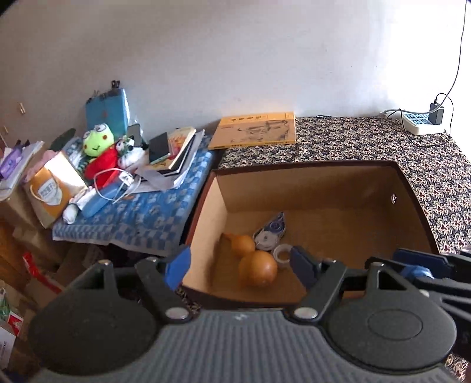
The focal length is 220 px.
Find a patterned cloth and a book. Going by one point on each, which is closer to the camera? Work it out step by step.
Patterned cloth: pixel (147, 222), depth ~ 47.5 cm
Book: pixel (265, 128), depth ~ 62.3 cm
Compare the depths: 47.5 < 62.3
Closer: patterned cloth
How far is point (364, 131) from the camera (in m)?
0.548
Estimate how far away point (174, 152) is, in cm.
63.0
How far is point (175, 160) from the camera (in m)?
0.606
